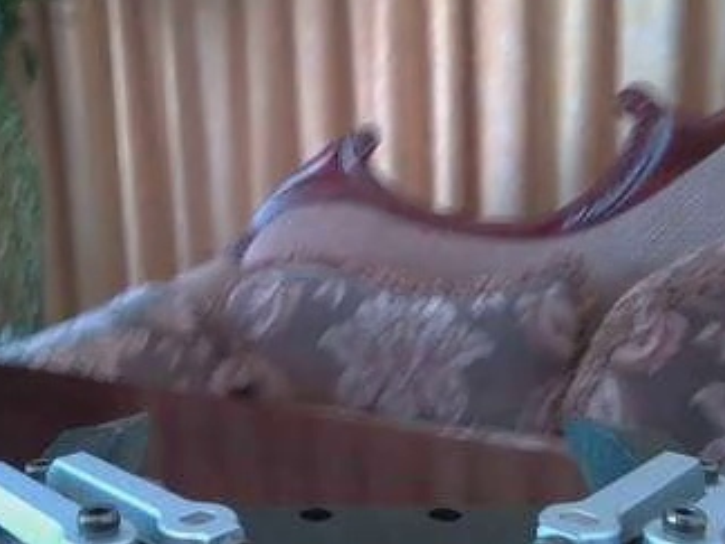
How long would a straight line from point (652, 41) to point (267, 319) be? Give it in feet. 3.7 feet
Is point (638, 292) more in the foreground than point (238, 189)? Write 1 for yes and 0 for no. 1
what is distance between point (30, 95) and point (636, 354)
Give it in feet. 7.2 feet
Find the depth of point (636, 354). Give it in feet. 4.7 feet
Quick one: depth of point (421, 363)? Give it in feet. 5.2 feet
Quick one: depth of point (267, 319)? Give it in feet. 5.5 feet
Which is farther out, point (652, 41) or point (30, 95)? point (30, 95)
